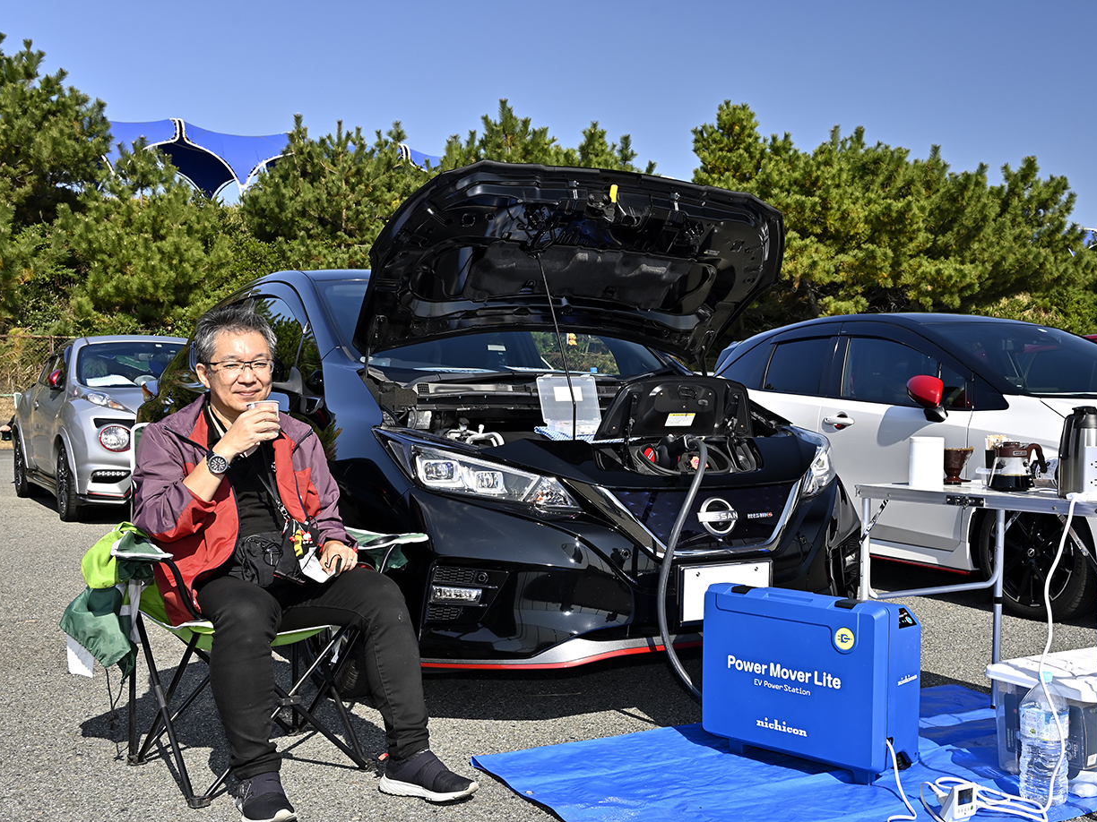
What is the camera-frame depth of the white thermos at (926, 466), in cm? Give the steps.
Opposite edges: (927, 436), (926, 489)
Real size parallel to the image plane ≈ 18.3 cm
Size in the image = sqrt((927 - 926)^2 + (489 - 436)^2) = 53 px
Focal length ≈ 1130 px
Distance = focal length * real size / size in the image = 1130 * 18.3 / 53 = 390.2 cm
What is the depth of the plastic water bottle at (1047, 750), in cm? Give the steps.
Opposite edges: (1044, 683), (1044, 804)
Real size parallel to the image plane ≈ 34.3 cm
Size in the image = 804 - 683 = 121 px
Distance = focal length * real size / size in the image = 1130 * 34.3 / 121 = 320.3 cm
